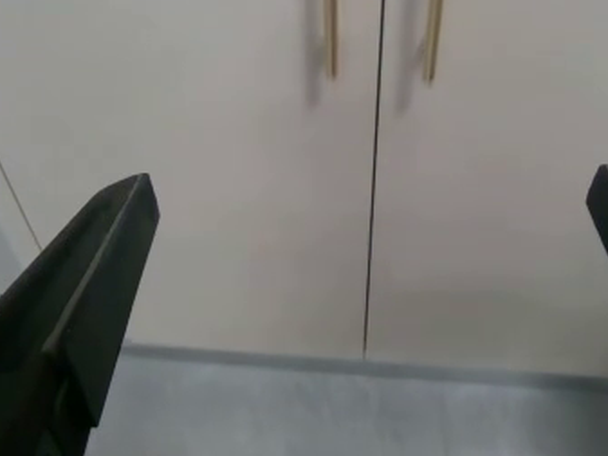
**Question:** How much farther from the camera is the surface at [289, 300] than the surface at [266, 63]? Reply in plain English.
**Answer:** The distance from the camera to the surface at [289, 300] exceeds that to the surface at [266, 63] by 239mm.

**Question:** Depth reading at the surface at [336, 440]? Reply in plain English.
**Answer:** Relative to the camera, the surface at [336, 440] sits at a depth of 879mm.

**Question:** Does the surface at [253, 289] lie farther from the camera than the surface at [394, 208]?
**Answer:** Yes.

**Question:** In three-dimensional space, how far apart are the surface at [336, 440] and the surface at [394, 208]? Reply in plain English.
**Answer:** The distance from the surface at [336, 440] to the surface at [394, 208] is 424mm.

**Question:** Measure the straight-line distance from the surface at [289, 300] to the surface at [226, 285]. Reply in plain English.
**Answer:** From the surface at [289, 300] to the surface at [226, 285] it is 83mm.

